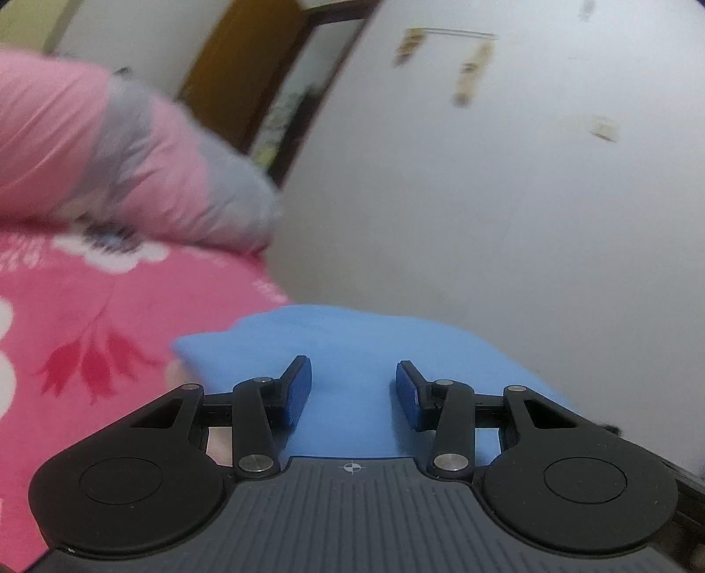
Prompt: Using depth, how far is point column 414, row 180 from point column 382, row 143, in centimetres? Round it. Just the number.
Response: 28

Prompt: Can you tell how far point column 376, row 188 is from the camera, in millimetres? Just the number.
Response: 1411

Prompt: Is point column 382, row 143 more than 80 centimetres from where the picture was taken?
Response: Yes

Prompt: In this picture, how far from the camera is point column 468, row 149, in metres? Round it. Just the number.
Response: 1.16

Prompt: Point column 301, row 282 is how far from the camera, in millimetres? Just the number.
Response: 1657

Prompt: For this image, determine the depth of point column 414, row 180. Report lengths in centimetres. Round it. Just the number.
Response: 130

